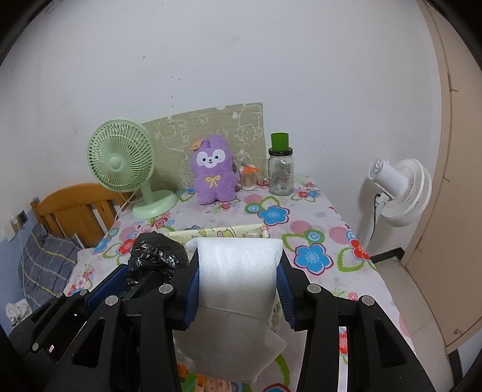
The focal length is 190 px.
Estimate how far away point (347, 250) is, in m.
0.334
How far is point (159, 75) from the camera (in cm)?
46.8
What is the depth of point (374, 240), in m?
0.912
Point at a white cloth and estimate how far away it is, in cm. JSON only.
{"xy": [228, 342], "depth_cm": 8.4}
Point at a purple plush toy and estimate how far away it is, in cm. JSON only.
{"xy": [216, 180], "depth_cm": 53.9}
